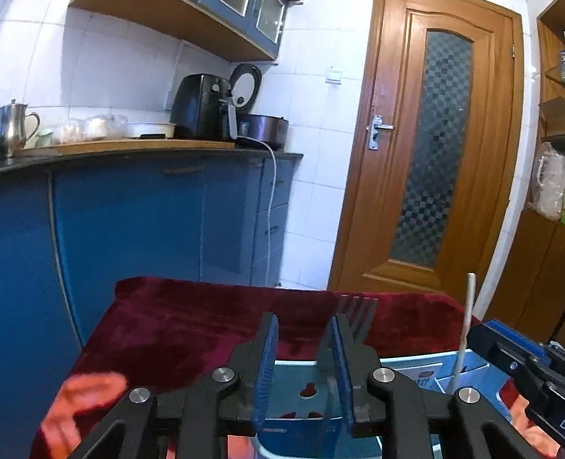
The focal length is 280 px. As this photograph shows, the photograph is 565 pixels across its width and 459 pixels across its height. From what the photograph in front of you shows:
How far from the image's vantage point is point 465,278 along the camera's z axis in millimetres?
1251

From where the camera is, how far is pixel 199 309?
352 millimetres

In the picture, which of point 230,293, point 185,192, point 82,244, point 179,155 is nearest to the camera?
point 230,293

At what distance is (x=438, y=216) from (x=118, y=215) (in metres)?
1.35

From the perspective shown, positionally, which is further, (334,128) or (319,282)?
(319,282)

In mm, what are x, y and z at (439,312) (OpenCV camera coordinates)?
(261, 137, 401)

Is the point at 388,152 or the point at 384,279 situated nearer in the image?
the point at 388,152

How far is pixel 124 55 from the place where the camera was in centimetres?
82.2

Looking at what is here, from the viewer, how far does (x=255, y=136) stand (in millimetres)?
1260

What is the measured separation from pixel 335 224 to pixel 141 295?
1.23 metres

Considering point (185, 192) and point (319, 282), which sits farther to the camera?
point (319, 282)

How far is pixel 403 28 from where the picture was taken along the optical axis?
42.43 inches

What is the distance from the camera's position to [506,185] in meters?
1.07

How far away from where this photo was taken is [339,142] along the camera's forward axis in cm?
137.5

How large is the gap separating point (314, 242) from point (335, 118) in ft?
2.24

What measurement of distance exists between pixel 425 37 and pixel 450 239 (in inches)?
42.33

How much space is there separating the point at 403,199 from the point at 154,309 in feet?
4.15

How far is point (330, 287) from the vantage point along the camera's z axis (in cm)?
154.5

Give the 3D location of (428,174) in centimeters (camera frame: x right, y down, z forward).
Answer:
(71.3, -28.5, 123.3)

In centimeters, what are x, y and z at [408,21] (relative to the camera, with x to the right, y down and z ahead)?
(62.0, -110.7, 105.3)

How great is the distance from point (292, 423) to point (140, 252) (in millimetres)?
582

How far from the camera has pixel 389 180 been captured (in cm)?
130.2

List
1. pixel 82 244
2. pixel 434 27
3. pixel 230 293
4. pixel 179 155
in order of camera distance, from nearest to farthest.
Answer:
pixel 230 293
pixel 82 244
pixel 179 155
pixel 434 27
